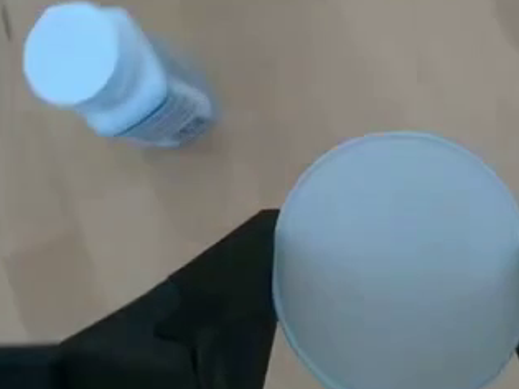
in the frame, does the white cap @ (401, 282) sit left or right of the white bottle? right
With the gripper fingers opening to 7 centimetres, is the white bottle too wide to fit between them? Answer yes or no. no
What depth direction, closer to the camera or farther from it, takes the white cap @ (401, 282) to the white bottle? farther
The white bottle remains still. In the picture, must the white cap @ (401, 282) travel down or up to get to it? up
